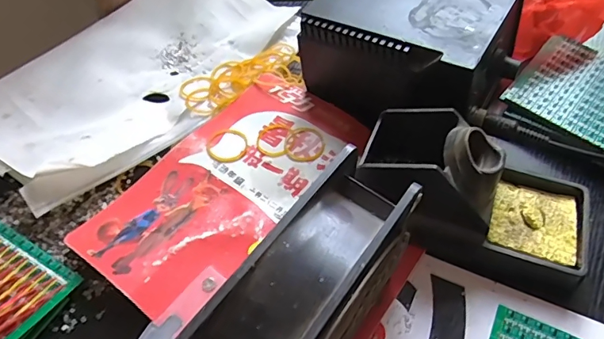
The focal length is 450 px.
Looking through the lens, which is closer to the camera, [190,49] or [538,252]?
[538,252]

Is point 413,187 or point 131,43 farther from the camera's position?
point 131,43

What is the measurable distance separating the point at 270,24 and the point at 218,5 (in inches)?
2.28

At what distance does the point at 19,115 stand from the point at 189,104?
135mm

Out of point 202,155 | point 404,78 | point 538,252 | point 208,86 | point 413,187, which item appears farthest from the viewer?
point 208,86

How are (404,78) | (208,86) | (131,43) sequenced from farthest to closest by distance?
(131,43) → (208,86) → (404,78)

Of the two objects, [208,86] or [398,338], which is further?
[208,86]

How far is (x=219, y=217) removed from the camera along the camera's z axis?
320 mm

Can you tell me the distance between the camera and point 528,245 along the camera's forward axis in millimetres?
276

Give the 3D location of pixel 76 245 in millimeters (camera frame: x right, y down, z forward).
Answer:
(-143, 48, 310)

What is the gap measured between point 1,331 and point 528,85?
39.6 cm

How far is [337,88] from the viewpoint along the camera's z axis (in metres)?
0.355

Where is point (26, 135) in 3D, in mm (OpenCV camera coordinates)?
(-208, -27, 368)

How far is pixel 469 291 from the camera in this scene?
28.2 cm

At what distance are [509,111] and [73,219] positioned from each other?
33.5 cm

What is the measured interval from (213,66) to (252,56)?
36mm

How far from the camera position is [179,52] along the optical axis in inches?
16.75

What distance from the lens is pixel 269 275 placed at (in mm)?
175

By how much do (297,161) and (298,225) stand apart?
15.9cm

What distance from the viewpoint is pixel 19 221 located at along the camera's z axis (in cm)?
34.3

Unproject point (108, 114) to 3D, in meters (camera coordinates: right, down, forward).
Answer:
(-0.153, -0.045, 0.378)

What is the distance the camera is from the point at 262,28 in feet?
1.419

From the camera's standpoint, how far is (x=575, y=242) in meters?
0.271
